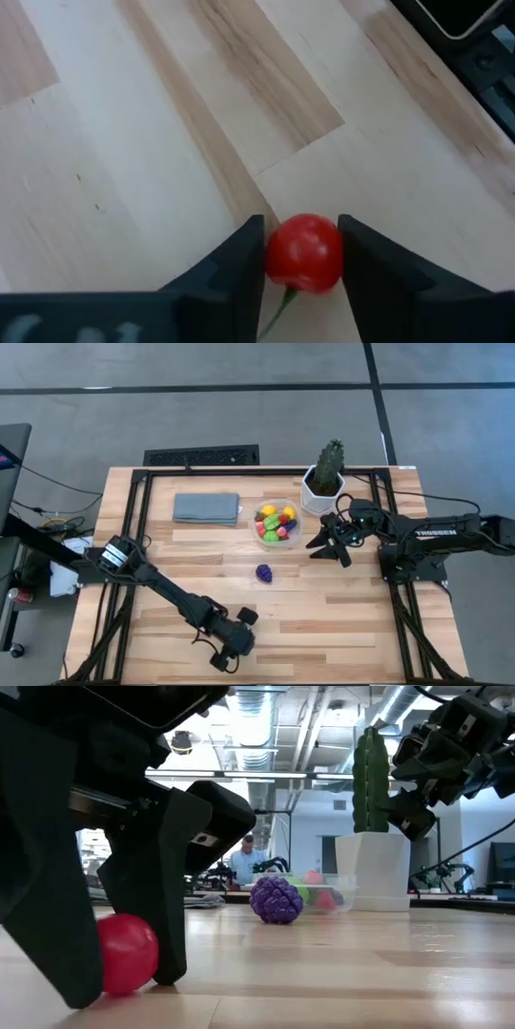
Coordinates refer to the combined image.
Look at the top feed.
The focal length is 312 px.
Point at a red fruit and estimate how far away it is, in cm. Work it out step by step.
Location: (304, 253)
Opposite edges: (267, 275), (336, 281)
Apparent span = √((336 - 267)² + (281 - 275)²) = 69 px
Physical span ≈ 2.1 cm
Depth = focal length · physical span / apparent span = 312 · 2.1 / 69 = 9.5 cm
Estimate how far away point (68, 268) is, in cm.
9.9
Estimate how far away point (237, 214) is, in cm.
10.6
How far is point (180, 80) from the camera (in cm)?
11.6
